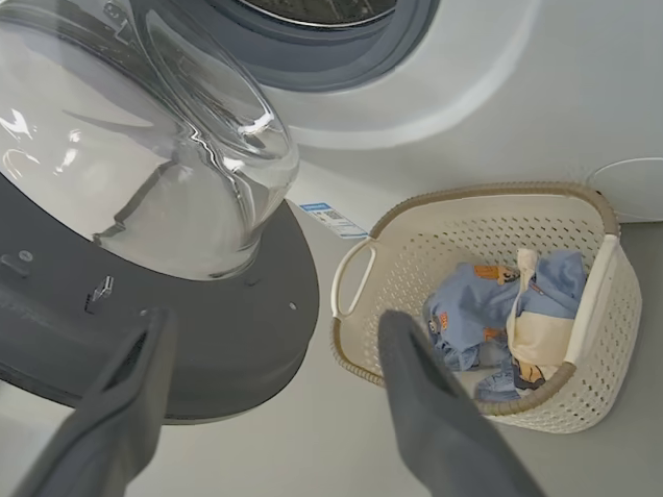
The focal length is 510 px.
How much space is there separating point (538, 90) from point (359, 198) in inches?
13.02

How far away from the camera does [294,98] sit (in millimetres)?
577

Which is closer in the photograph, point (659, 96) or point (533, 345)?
point (659, 96)

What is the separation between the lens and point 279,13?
576 mm

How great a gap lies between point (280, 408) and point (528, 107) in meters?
0.562

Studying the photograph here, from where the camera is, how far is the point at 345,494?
2.113 feet

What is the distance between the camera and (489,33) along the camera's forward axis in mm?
398

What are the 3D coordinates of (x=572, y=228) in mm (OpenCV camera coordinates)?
(227, -19, 525)

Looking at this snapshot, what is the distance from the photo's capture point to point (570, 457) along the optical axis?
500 mm

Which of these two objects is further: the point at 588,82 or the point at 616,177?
the point at 616,177

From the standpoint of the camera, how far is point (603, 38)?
13.82 inches

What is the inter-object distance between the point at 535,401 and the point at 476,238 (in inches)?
10.17

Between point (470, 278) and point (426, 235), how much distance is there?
107 mm

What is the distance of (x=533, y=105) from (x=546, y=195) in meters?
0.107

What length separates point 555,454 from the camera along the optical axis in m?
0.510

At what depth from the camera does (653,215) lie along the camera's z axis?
0.513 metres

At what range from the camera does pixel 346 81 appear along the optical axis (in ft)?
1.706

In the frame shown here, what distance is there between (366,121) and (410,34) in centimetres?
14.3

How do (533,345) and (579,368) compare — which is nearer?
(579,368)

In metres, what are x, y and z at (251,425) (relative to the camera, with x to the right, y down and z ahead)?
(-0.127, 0.283, 0.824)

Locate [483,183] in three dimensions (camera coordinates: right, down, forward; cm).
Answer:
(15.7, -6.8, 57.0)
